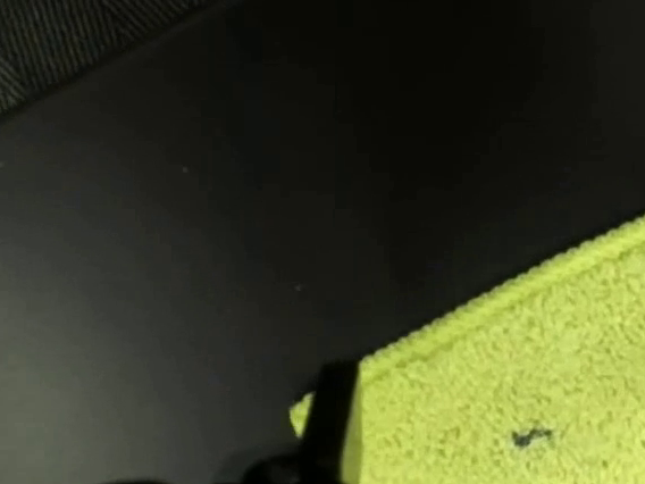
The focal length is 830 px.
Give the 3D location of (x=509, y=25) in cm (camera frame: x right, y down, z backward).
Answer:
(3.7, -4.3, -16.5)

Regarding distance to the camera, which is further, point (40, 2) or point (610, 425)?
point (40, 2)

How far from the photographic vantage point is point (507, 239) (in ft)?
0.58

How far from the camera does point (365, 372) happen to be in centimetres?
18.3

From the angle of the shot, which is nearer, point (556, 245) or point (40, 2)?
point (556, 245)

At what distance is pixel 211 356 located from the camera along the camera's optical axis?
0.616ft

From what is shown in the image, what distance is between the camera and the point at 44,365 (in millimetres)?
191

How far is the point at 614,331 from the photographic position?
7.02 inches

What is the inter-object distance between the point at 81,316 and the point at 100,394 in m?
0.02

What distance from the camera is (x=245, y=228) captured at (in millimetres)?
180

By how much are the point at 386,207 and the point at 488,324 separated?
3.4 centimetres

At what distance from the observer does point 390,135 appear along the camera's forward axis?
0.17m

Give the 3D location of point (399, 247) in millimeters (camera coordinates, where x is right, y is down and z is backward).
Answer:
(17, 1, -178)

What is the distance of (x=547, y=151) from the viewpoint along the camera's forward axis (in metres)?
0.17

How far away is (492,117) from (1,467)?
13.5 centimetres

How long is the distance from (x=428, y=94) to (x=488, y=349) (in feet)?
0.19

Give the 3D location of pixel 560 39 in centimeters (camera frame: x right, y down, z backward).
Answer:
(4.8, -4.1, -16.5)

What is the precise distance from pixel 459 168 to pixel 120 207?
0.233 ft

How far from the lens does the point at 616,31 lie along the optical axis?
0.536ft

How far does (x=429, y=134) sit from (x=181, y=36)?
0.173 feet

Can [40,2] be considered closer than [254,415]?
No
